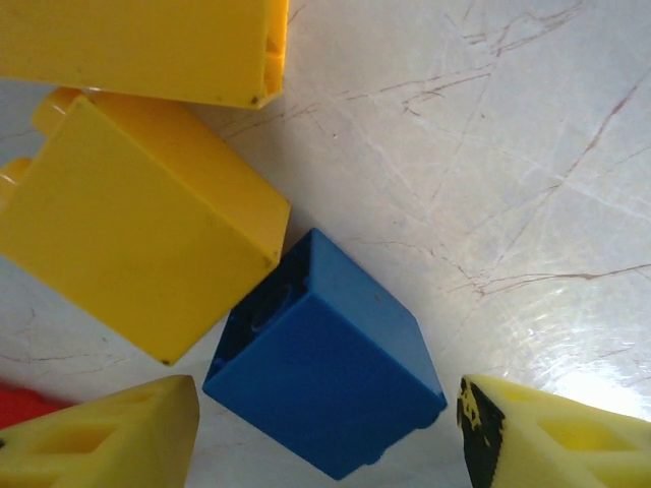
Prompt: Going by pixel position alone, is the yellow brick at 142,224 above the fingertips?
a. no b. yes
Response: b. yes

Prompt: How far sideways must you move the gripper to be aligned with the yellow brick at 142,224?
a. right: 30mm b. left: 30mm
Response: b. left: 30mm

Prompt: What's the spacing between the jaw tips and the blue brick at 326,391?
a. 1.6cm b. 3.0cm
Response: a. 1.6cm

